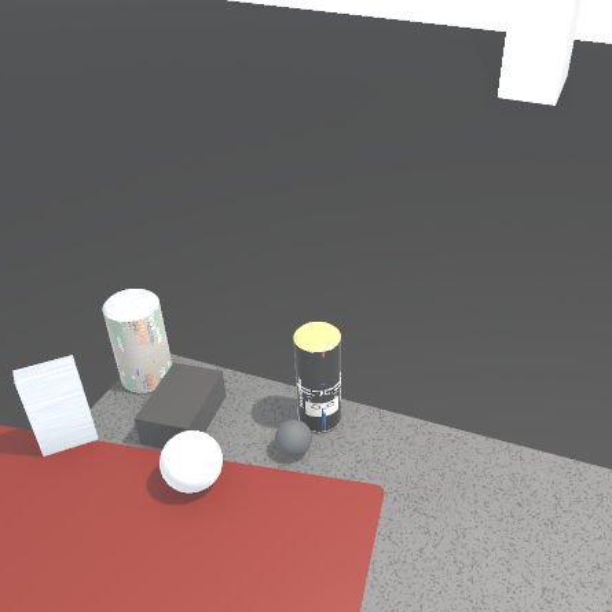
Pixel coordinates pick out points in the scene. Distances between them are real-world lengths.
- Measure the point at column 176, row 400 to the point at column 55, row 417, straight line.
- 0.13 metres
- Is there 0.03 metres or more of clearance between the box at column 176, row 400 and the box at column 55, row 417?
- Yes
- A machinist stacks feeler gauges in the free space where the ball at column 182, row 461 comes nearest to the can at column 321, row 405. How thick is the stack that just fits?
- 0.11 metres
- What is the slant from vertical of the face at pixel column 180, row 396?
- 90°
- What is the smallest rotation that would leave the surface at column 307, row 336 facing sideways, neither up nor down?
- 89°
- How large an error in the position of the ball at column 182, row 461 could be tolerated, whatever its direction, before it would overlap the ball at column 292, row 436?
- 0.06 metres
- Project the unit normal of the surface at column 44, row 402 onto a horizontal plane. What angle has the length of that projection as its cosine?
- 0°
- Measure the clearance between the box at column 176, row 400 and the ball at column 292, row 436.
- 0.09 metres
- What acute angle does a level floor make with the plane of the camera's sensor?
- 54°
